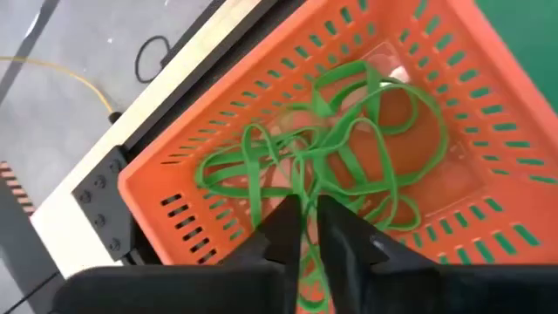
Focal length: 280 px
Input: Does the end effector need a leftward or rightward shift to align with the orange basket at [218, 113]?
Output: left
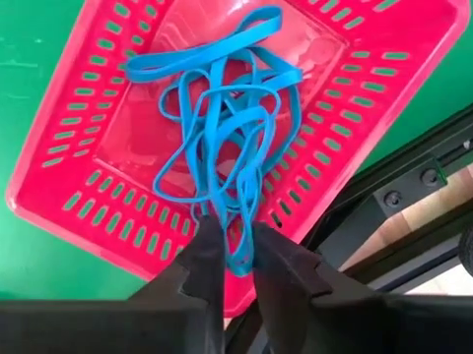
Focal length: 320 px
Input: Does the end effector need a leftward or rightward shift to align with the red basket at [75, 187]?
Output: left
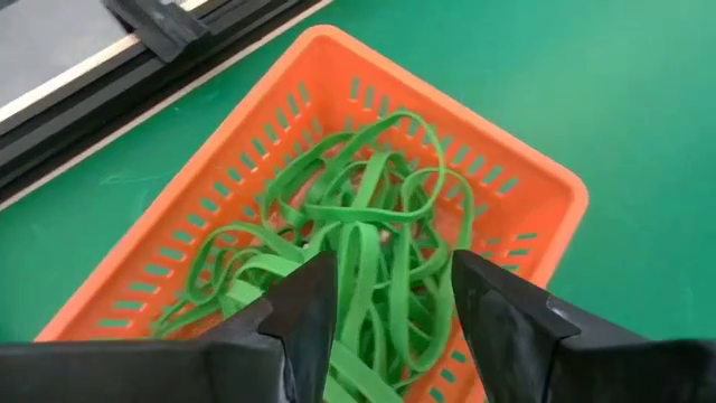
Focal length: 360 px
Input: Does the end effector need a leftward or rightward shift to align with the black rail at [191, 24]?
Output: left
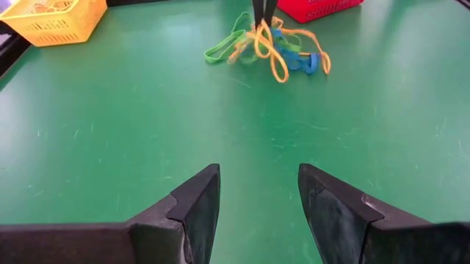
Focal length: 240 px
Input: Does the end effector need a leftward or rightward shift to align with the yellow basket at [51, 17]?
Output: left
